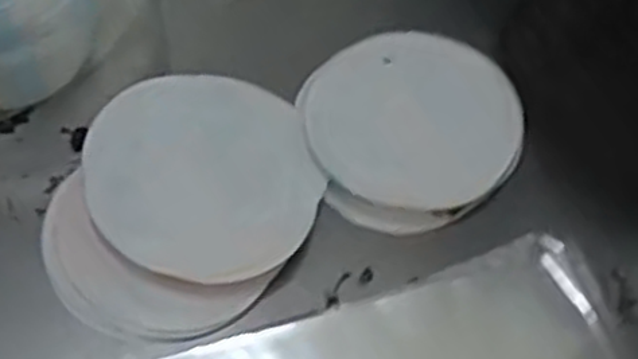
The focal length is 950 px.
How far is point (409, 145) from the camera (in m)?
0.571
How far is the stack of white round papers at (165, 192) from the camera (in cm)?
56.2
